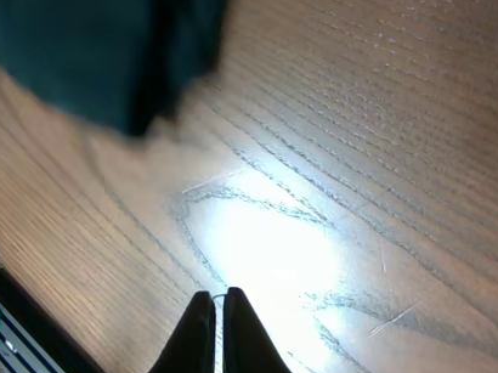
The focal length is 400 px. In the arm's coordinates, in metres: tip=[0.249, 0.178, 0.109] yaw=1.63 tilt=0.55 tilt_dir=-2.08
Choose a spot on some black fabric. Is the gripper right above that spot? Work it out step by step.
Black fabric: pixel (97, 27)
Where the gripper would land: (327, 213)
Error right in the image ≈ -0.143 m
Error up in the image ≈ 0.105 m
Image right, in the arm's axes = (cos(yaw), sin(yaw)) = (cos(1.63), sin(1.63)) = (-0.059, 0.998)
Image up, in the arm's axes = (-sin(yaw), cos(yaw)) = (-0.998, -0.059)
Move = error right * image right + error up * image up = -0.143 * (-0.059, 0.998) + 0.105 * (-0.998, -0.059) = (-0.096, -0.149) m
Target = tip + move = (0.249, 0.178) + (-0.096, -0.149) = (0.153, 0.029) m
Length of the move = sqrt((-0.096)^2 + (-0.149)^2) = 0.177 m
Lined up (within 0.02 m)? 0.177 >= 0.02, so no
